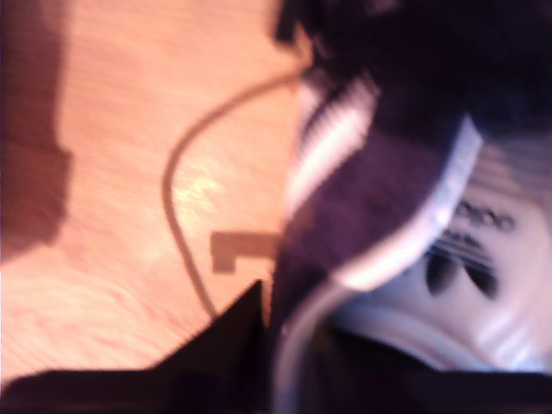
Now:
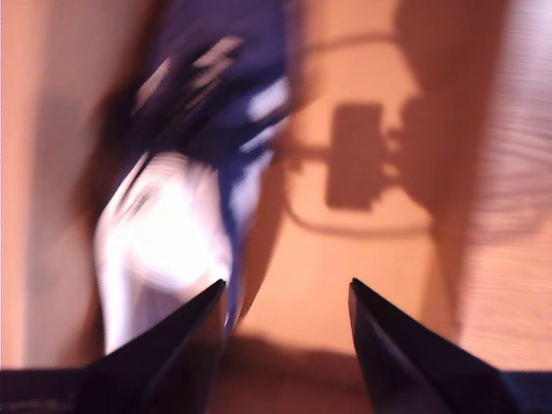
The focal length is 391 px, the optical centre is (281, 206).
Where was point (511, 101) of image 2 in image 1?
out of view
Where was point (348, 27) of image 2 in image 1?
out of view
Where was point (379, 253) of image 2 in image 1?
out of view
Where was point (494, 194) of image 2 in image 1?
out of view
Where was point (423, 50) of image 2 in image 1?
out of view
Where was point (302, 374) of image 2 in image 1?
out of view
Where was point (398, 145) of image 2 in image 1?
out of view
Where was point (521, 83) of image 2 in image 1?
out of view
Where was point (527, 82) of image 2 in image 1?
out of view
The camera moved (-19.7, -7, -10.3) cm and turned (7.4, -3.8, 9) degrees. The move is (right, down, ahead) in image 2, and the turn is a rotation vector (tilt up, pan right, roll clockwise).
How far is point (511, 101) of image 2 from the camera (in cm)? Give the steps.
Match in image 1: out of view, so can't triangulate
Depth by eye ≈ 25.2 cm
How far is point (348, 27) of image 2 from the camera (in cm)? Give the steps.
Match in image 1: out of view, so can't triangulate
Depth by eye ≈ 26.0 cm
